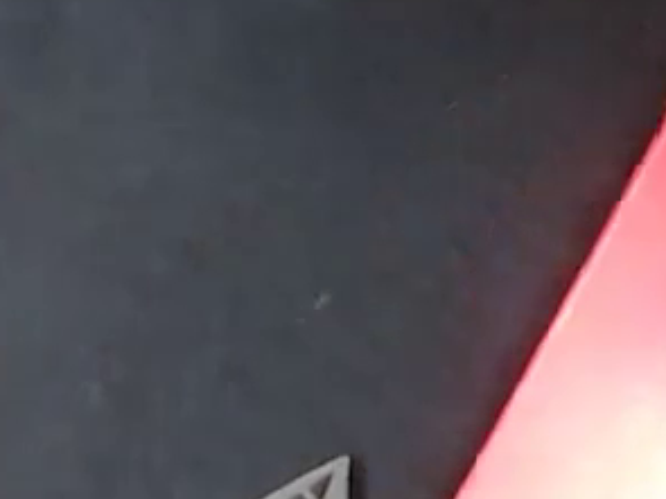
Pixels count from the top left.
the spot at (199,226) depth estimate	16.3 cm
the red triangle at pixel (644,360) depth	15.0 cm
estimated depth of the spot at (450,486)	16.4 cm
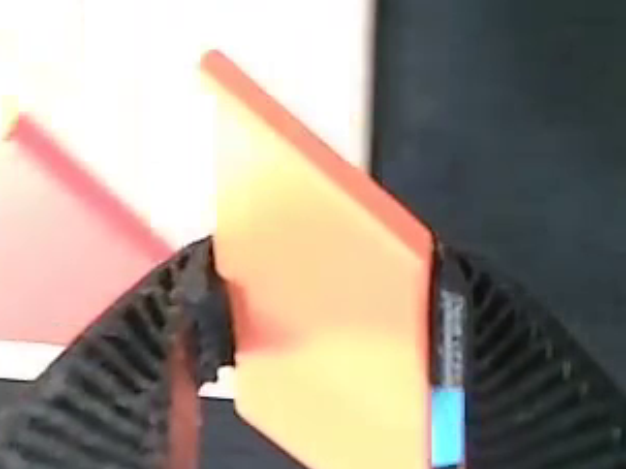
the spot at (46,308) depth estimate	20.4 cm
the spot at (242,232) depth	12.4 cm
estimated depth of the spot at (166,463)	9.6 cm
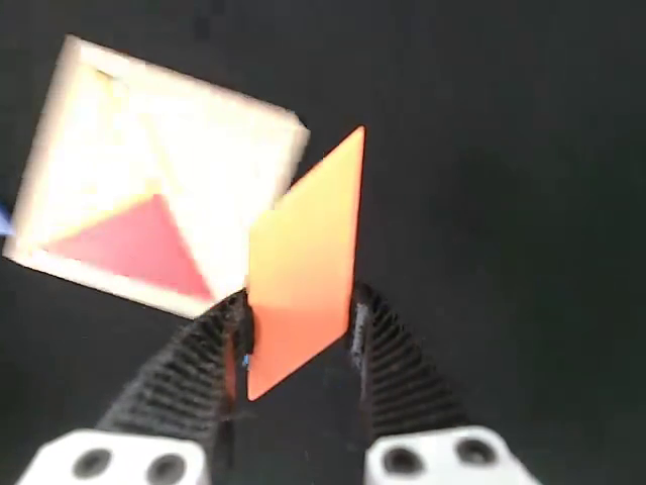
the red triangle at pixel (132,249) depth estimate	25.2 cm
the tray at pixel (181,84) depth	24.3 cm
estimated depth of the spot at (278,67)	24.8 cm
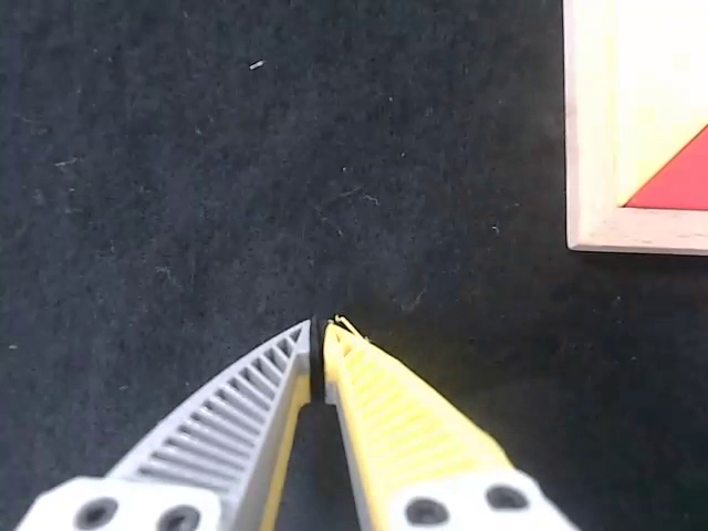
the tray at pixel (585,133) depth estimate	14.0 cm
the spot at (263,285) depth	14.1 cm
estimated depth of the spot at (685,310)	13.4 cm
